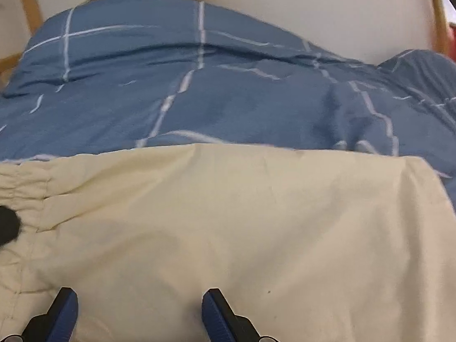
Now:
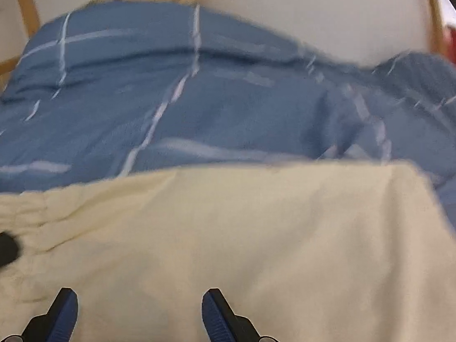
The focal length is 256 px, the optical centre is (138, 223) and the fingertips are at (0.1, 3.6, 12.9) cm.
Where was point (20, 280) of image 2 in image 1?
[19, 266]
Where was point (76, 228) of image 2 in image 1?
[83, 204]
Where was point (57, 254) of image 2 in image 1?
[61, 234]
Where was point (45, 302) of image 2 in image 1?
[49, 297]
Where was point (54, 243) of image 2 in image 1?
[59, 220]
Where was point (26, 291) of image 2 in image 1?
[26, 280]
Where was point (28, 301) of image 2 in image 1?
[29, 292]
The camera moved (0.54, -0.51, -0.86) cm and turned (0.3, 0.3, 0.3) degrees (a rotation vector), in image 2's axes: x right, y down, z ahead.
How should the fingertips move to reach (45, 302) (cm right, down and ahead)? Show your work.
Match in image 1: (49, 297)
Lens distortion: too large to triangulate
Estimated depth ≈ 13.0 cm
Right of the camera ≈ -5.2 cm
Down from the camera ≈ 4.4 cm
Offset = (right, down, depth) − fingertips = (-5.2, 4.4, 13.0) − (0.1, 3.6, 12.9) = (-5.3, 0.8, 0.1) cm
Between the fingers? no
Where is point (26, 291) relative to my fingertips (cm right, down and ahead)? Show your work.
Match in image 1: (26, 280)
Lens distortion: too large to triangulate
Estimated depth ≈ 13.5 cm
Right of the camera ≈ -6.5 cm
Down from the camera ≈ 4.0 cm
Offset = (right, down, depth) − fingertips = (-6.5, 4.0, 13.5) − (0.1, 3.6, 12.9) = (-6.6, 0.4, 0.6) cm
Between the fingers? no
